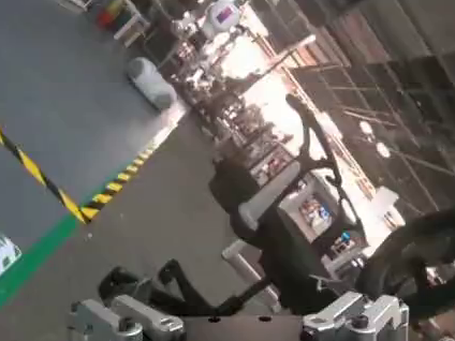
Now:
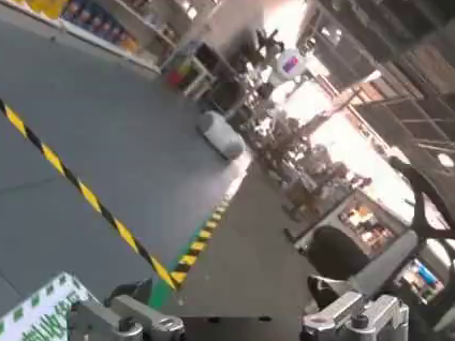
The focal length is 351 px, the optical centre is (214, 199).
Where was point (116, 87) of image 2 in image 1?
[32, 17]
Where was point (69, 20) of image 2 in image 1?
out of view
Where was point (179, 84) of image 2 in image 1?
[109, 25]
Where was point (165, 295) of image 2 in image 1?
[73, 228]
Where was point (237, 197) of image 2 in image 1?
[164, 147]
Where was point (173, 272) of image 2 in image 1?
[83, 208]
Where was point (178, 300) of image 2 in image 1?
[87, 234]
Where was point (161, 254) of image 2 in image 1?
[72, 191]
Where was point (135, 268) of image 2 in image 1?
[40, 201]
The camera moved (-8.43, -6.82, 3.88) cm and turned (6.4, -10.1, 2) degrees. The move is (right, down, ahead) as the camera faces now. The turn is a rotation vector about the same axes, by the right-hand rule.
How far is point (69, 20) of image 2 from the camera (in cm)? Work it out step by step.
Match in image 1: out of view, so can't triangulate
Depth by eye ≈ 217.9 cm
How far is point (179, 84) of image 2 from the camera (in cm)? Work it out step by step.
Match in image 1: (109, 25)
Lens distortion: small
With the camera's turn undone = (109, 25) rotated by (-6.4, 10.1, -2) degrees = (172, 79)
Shift in x = 172 - 179 = -7 px, too small to triangulate
Depth by eye ≈ 404.8 cm
